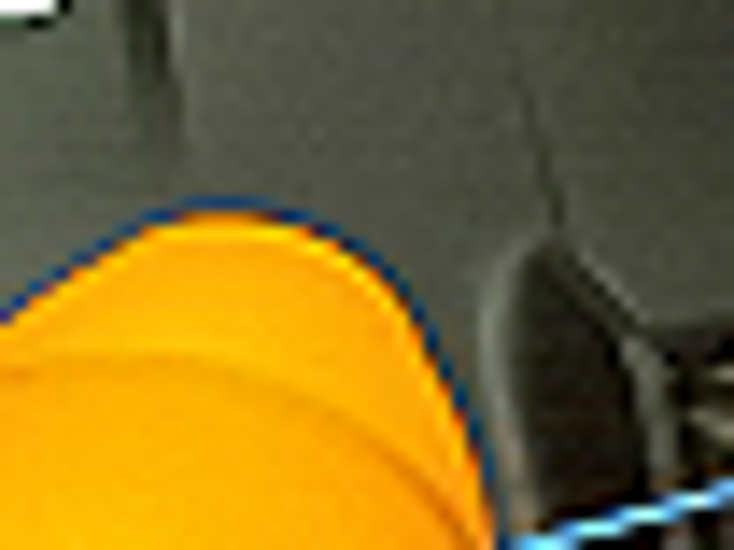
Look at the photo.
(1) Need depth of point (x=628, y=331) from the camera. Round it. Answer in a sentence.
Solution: The distance from the camera to point (x=628, y=331) is 42 cm.
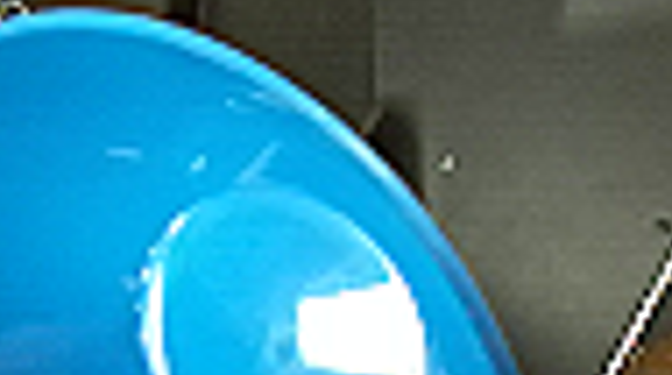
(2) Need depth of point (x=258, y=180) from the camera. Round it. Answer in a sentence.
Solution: The distance from the camera to point (x=258, y=180) is 18 cm.
